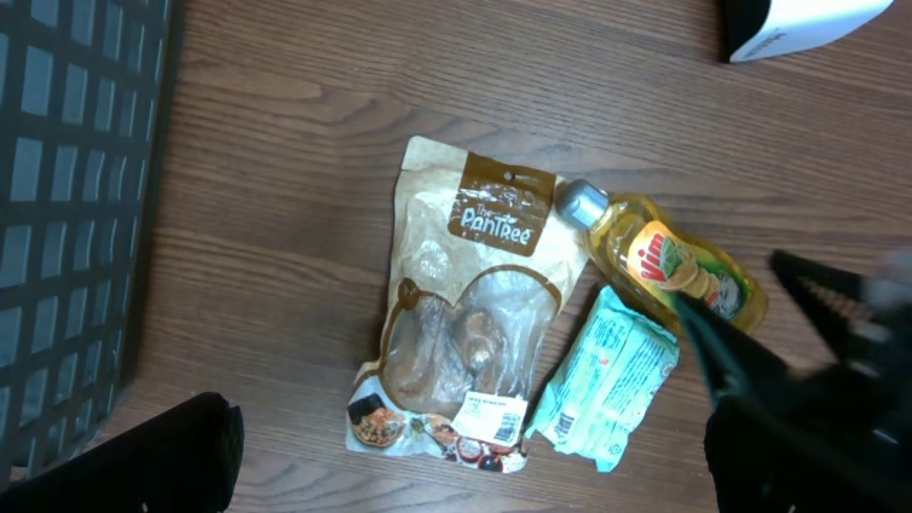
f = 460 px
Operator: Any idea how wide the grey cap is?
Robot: It's about 31 mm across.
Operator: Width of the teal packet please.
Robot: I'd say 73 mm.
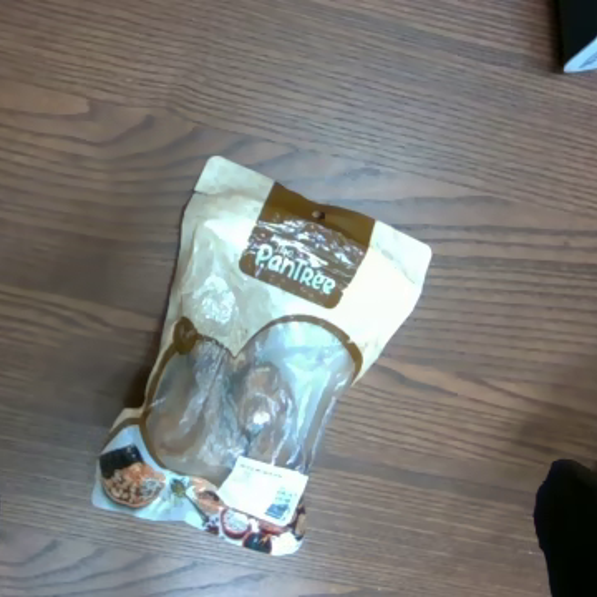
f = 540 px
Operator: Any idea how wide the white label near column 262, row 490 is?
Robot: It's about 47 mm across.
